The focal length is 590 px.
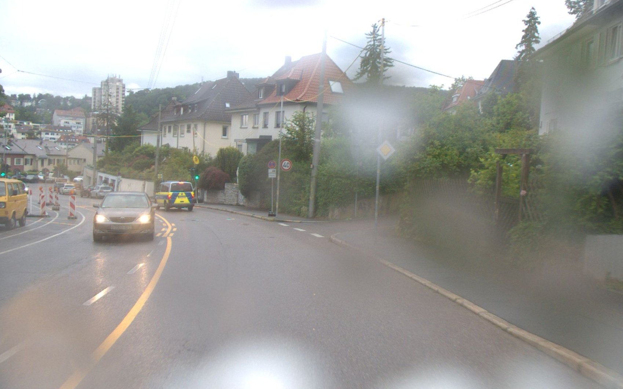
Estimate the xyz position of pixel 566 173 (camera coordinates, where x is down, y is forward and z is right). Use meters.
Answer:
(-0.38, 10.80, 4.67)

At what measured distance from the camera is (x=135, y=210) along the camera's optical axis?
18.9 m

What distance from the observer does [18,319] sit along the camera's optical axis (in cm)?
724

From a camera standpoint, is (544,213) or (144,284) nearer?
(144,284)

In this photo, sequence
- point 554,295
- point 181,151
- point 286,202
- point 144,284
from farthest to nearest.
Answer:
point 181,151
point 286,202
point 144,284
point 554,295

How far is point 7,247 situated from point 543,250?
13.3 metres

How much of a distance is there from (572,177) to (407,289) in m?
3.50

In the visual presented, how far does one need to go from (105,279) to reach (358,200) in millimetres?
20283

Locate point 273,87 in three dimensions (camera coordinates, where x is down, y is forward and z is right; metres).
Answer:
(-9.87, 57.26, -3.71)

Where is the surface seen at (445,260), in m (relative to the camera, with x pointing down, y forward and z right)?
(1.40, 13.19, 2.97)

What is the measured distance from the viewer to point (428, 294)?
9296mm

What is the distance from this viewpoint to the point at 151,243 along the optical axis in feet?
58.1

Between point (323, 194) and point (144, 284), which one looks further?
point (323, 194)

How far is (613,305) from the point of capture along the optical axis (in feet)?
26.6

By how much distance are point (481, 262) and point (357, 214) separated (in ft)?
56.3

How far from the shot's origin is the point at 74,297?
8706mm

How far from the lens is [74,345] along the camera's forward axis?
6.04 metres

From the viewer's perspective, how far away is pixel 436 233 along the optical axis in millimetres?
17639

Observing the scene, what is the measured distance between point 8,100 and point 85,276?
36.0 meters

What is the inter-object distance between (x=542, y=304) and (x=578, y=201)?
2.87 m

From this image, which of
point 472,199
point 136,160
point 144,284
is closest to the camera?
point 144,284

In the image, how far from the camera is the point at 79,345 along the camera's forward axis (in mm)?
6014

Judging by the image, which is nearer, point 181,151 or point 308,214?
point 308,214
